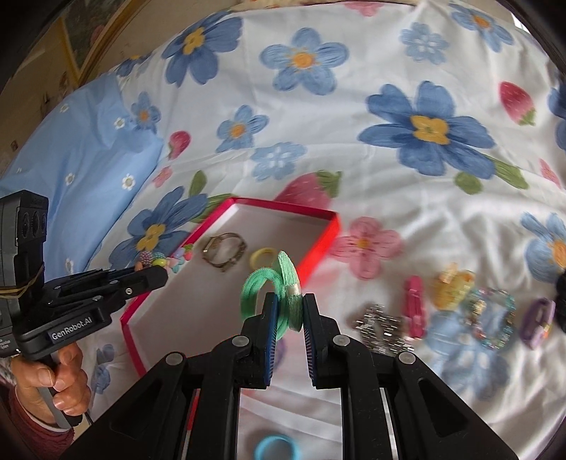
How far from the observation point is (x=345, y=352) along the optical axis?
0.222 feet

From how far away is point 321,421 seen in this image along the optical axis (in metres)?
0.12

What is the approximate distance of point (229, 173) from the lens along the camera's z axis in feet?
1.44

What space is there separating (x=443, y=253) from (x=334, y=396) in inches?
6.92

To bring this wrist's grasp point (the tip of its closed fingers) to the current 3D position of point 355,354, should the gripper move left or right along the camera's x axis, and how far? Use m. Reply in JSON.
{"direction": "right", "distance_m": 0.023}

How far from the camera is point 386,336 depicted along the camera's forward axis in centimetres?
16.4

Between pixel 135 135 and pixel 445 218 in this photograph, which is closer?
pixel 445 218

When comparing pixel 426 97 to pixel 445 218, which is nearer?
pixel 445 218

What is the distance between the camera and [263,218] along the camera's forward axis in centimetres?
32.3

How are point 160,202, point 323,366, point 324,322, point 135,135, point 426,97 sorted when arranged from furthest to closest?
1. point 135,135
2. point 160,202
3. point 426,97
4. point 324,322
5. point 323,366

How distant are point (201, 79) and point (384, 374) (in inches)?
24.97

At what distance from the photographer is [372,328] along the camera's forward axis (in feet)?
0.57

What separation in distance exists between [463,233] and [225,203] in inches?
14.27

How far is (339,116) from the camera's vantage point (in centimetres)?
39.5

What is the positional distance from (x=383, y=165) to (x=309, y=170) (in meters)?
0.12

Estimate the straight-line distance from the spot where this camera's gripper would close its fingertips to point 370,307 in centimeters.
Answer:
9.9

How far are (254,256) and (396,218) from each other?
0.18 meters

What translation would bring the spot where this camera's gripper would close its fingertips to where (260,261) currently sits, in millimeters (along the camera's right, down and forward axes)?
(-34, -13, 140)

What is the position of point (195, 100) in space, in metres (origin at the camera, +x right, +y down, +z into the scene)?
(-0.247, -0.386, 0.461)

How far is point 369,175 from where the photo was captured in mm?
294

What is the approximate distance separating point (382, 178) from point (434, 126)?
0.666 ft

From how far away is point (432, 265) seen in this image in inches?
7.34

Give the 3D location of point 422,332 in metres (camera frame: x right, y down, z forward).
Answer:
(0.116, 0.077, 0.149)

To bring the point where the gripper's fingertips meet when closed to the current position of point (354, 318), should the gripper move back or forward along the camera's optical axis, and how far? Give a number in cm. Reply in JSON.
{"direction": "forward", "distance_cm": 5.6}

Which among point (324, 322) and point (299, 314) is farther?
point (299, 314)

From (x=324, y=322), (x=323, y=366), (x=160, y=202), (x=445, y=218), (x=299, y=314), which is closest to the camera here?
(x=323, y=366)

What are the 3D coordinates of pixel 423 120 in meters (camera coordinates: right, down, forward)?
(0.268, -0.239, 0.316)
